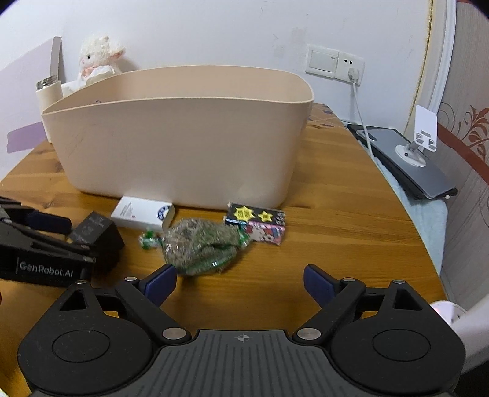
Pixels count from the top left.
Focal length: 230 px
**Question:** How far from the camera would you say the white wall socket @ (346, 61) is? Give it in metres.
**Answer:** 0.491 metres.

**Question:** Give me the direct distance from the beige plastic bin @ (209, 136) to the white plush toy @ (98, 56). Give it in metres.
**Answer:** 0.553 metres.

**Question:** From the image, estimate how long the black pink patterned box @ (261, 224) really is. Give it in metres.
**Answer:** 0.052 metres.

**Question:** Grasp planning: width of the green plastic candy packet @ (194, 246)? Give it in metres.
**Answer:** 0.042 metres.

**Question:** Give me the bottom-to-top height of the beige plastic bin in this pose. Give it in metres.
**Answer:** 0.120 metres.

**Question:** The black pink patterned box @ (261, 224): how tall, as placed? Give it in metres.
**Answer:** 0.024 metres.

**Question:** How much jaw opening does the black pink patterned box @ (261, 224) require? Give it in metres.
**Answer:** 0.029 metres.

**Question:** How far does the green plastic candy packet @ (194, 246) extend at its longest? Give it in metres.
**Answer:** 0.069 metres.

